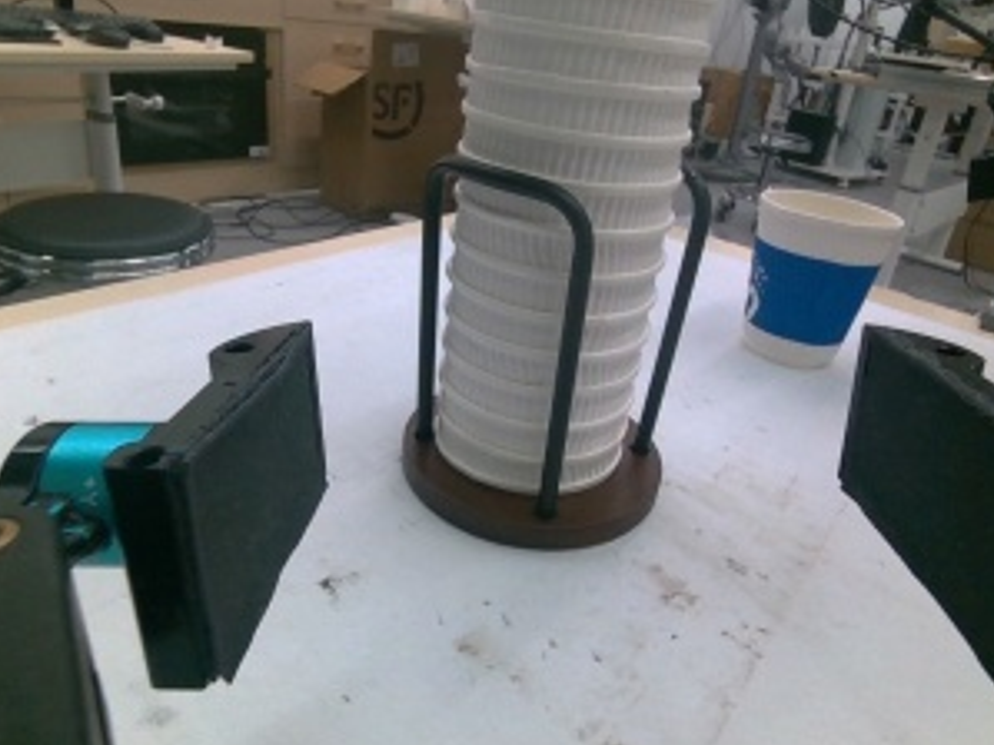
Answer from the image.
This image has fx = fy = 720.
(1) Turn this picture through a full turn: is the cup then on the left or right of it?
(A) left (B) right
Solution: B
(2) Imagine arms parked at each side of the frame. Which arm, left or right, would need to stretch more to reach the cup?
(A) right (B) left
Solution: B
